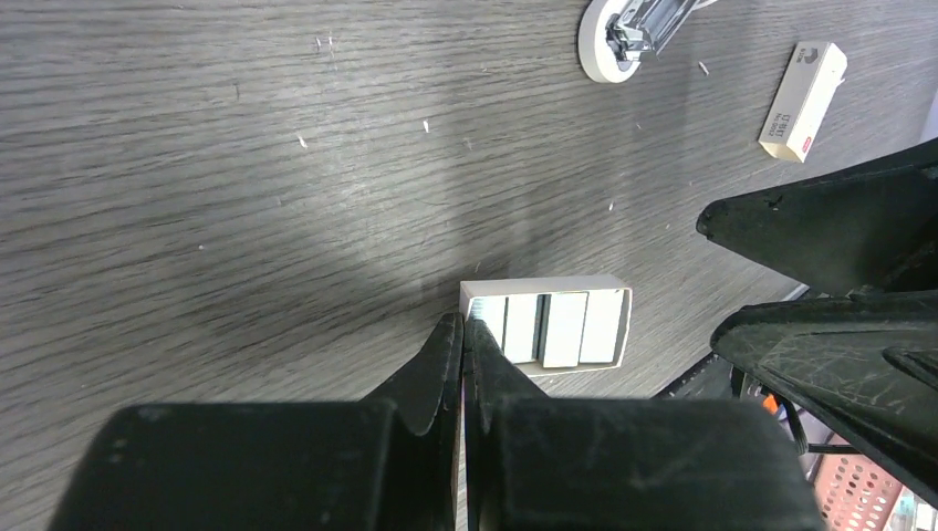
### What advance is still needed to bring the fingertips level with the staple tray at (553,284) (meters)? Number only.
0.011

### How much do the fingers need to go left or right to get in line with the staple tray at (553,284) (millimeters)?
30 right

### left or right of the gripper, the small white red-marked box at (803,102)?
right

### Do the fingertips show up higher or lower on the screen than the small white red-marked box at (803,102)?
lower

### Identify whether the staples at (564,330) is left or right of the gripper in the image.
right

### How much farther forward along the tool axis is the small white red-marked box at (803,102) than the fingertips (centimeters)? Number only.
13.9

